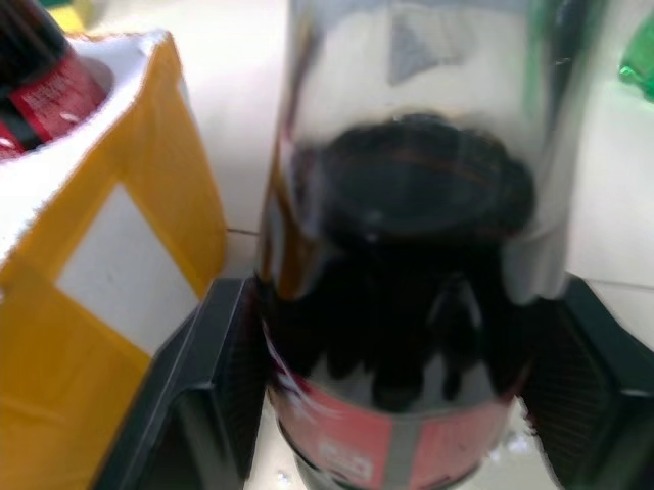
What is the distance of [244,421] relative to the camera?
2.56 inches

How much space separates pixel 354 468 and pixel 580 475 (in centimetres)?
3.5

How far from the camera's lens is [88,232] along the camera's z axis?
94mm

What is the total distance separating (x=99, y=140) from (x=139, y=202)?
0.021m

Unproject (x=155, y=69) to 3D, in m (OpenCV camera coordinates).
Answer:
(-0.050, -0.052, 0.119)

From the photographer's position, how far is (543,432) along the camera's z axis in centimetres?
7.0

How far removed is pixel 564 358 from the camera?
0.065m

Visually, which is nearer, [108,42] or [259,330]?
[259,330]

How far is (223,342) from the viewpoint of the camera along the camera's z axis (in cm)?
6.1

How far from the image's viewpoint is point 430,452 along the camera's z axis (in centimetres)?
6.2

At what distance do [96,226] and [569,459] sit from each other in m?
0.107

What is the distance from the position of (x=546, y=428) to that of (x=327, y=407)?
3.9 centimetres

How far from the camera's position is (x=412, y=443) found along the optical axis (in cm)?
6.0

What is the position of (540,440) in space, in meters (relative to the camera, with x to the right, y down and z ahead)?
(0.039, 0.035, 0.071)

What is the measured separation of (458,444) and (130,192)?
9.8 cm

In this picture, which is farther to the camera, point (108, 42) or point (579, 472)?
point (108, 42)

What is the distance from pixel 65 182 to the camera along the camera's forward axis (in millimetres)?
88

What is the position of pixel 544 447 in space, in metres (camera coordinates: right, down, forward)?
(0.039, 0.036, 0.070)

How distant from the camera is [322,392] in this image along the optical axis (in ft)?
0.198

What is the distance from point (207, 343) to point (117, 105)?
0.250 feet
